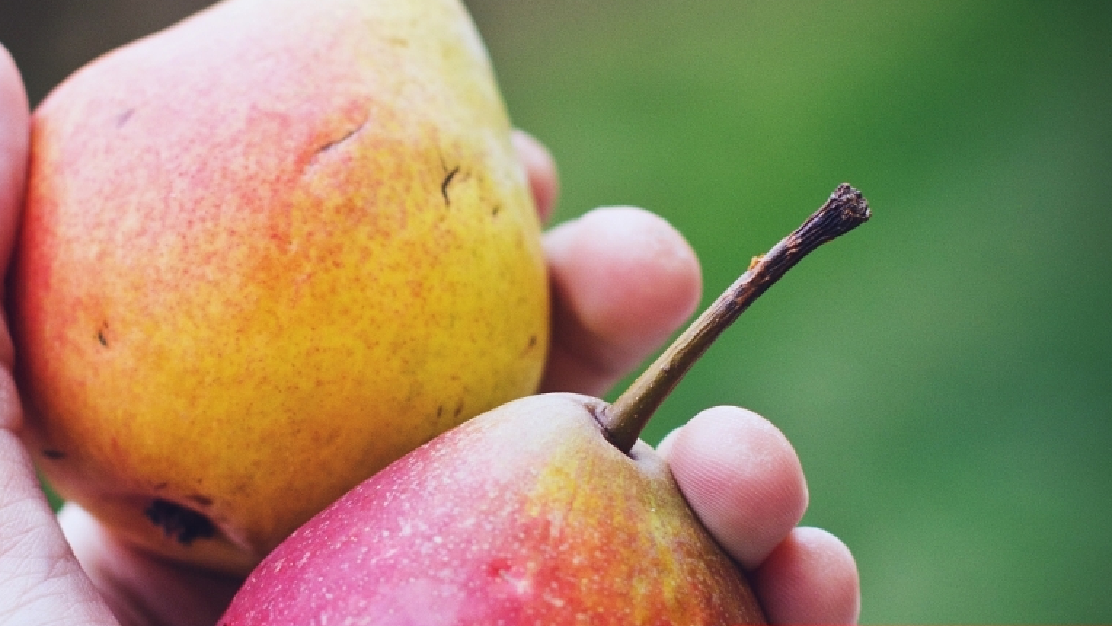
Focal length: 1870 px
| real length of the pear stem at (727,313) | 1.4 inches |
| the pear stem at (727,313)–the red and yellow pear at (277,246) distance | 2.0 inches |
| the red and yellow pear at (277,246) camera depth | 8.3 inches |
